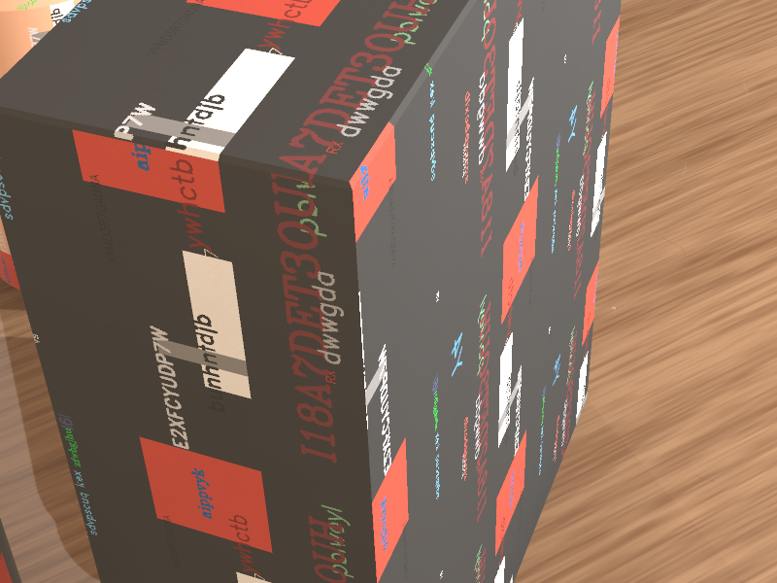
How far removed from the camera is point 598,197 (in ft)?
1.28

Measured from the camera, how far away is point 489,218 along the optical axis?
10.98 inches

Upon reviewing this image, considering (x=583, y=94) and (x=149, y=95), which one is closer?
(x=149, y=95)

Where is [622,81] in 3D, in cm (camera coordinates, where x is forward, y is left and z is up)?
(58.3, -9.5, 8.5)

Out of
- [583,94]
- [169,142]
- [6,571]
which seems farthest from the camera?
[583,94]

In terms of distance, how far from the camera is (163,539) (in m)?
0.28

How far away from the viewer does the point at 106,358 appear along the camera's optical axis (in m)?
0.25

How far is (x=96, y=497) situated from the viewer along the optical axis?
278 millimetres

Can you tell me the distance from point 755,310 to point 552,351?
13.1 cm

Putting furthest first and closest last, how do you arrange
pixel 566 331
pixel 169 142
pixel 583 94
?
pixel 566 331
pixel 583 94
pixel 169 142

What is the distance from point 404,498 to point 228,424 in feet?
0.13

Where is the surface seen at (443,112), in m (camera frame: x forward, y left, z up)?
(0.234, -0.009, 0.029)

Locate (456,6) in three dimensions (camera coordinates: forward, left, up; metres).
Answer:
(0.235, -0.011, 0.047)

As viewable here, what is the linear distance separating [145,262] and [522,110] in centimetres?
9.2

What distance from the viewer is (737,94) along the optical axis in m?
0.57

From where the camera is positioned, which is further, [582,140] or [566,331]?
[566,331]

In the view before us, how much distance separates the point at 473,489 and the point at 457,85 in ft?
0.38

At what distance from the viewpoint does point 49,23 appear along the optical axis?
41.7 cm

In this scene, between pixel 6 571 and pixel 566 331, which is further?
pixel 566 331

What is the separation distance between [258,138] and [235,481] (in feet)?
0.24

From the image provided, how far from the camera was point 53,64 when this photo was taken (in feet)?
0.74

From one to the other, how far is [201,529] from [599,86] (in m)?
0.15

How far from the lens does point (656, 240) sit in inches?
20.02
